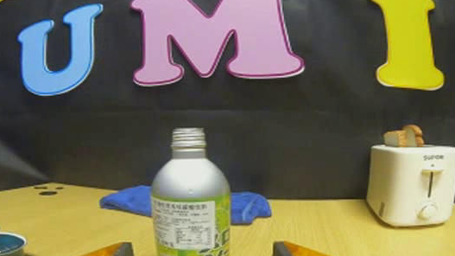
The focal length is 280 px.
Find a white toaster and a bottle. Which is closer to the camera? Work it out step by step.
White toaster: pixel (413, 171), depth ≈ 33.7 cm
Bottle: pixel (191, 197), depth ≈ 22.6 cm
Depths: 22.6 < 33.7
Answer: bottle
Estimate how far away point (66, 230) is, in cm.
43.1
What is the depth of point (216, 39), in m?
0.562
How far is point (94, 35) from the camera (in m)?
0.611
